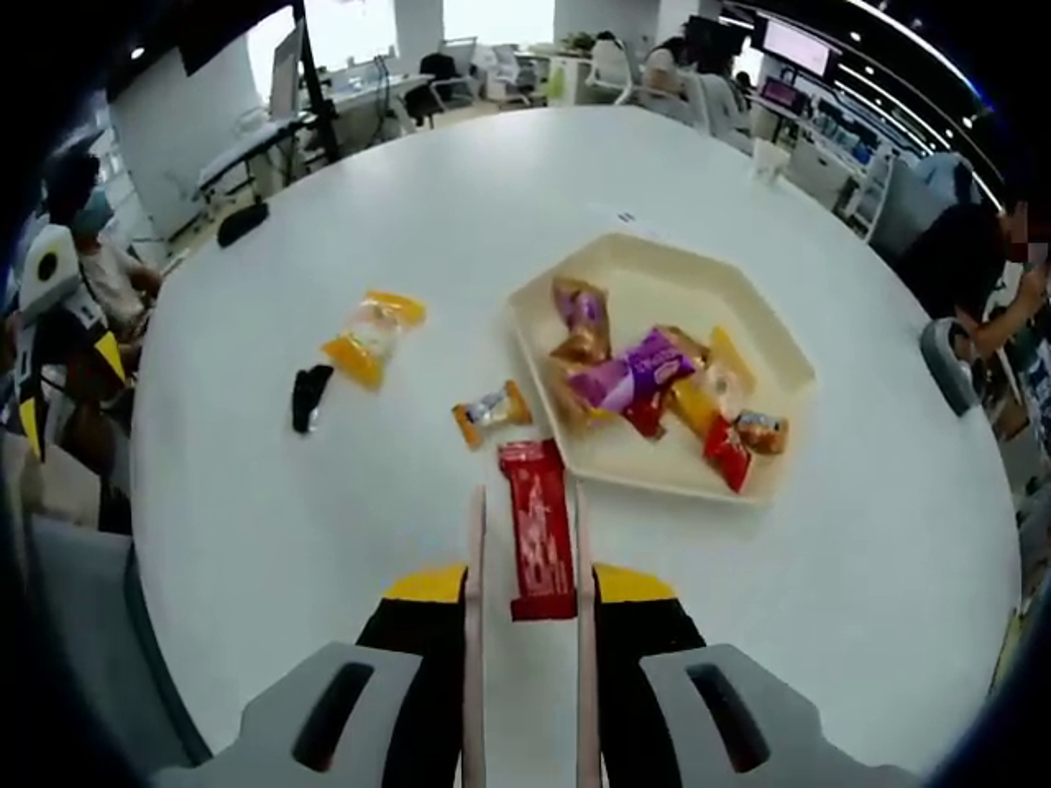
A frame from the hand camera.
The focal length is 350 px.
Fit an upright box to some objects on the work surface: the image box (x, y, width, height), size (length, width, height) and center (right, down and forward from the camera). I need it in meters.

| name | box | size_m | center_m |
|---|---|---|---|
| yellow snack packet | [322, 291, 103, 100] | [0.069, 0.049, 0.022] | [-0.105, -0.041, 0.223] |

